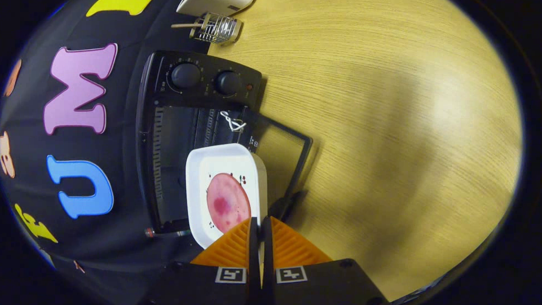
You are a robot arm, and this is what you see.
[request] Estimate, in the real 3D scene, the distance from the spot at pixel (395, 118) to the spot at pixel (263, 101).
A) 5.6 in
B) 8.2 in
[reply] B
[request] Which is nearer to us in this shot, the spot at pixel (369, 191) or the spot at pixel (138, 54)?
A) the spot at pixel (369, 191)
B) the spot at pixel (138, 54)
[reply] A
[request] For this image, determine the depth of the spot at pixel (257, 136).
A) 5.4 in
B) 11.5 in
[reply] B
